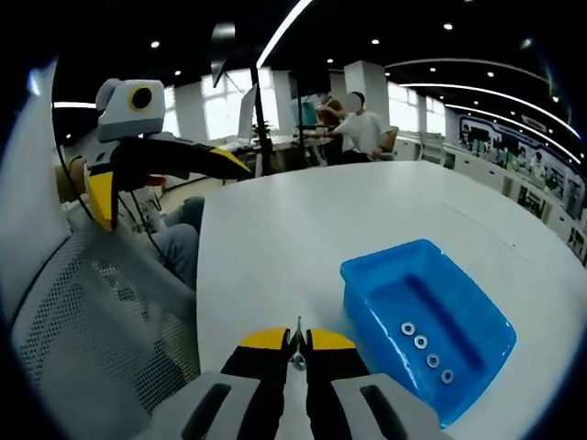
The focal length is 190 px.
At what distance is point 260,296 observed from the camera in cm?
21.4

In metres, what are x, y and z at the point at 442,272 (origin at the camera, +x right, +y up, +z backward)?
(0.161, -0.043, -0.166)

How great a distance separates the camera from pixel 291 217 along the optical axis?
0.37 meters

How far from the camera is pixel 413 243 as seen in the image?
191 mm

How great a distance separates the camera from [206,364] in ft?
0.45

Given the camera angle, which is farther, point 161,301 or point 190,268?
point 190,268

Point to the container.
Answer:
(458, 302)

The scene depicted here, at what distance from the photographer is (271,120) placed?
11.627ft

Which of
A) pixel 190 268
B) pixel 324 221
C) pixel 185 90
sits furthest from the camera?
pixel 185 90

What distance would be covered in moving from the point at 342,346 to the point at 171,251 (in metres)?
0.72

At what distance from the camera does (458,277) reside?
0.14 m

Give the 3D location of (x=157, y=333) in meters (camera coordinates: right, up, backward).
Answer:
(-0.145, -0.104, -0.144)

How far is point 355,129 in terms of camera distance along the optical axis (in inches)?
65.97

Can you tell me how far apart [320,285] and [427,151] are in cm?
283.8

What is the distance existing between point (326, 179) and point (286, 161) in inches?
85.22

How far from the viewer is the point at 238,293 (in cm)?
21.9

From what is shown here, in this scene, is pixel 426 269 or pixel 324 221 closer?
pixel 426 269

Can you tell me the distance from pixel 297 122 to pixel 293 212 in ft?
5.57
